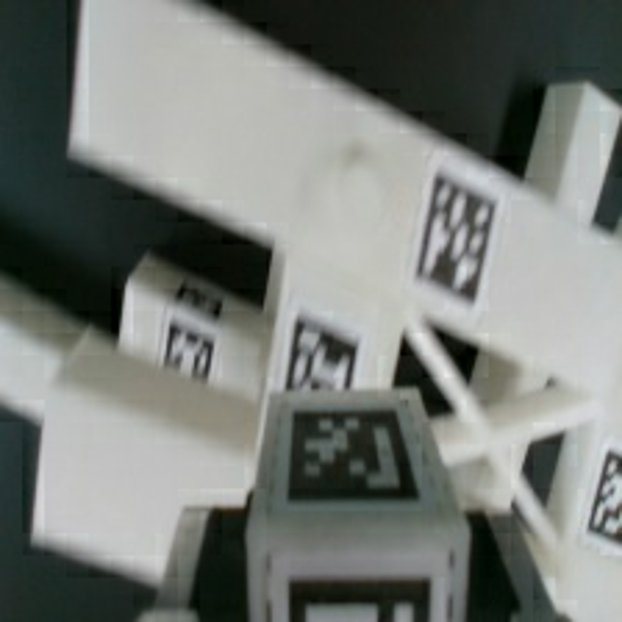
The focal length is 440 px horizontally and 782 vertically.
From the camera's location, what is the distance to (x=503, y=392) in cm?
21.3

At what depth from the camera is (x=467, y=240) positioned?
132 millimetres

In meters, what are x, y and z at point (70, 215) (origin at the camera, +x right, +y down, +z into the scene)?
(-0.114, -0.024, 0.206)

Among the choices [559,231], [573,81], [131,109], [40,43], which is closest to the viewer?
[131,109]

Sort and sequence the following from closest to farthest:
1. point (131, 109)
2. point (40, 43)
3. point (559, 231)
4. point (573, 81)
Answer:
point (131, 109)
point (559, 231)
point (40, 43)
point (573, 81)

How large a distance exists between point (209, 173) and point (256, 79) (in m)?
0.019

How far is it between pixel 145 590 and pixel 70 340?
89 mm

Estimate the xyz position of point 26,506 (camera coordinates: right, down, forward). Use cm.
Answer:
(-14.8, 5.8, 22.5)

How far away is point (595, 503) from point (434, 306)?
0.093 m

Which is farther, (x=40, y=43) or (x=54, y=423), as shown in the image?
(x=40, y=43)

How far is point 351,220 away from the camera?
0.122 metres

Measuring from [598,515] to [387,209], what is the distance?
119mm

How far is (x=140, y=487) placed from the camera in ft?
0.394

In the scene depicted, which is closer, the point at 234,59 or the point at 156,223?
the point at 234,59

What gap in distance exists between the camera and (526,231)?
0.136 meters

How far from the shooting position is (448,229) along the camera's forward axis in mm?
130

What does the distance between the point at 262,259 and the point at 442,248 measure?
0.107m

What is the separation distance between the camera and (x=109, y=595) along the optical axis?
236 millimetres

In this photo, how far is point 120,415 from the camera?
0.117 m

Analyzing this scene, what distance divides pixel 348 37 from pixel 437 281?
0.358 feet

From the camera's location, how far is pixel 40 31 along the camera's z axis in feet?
0.647

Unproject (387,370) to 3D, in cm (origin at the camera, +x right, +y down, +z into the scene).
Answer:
(2.2, 1.1, 13.1)
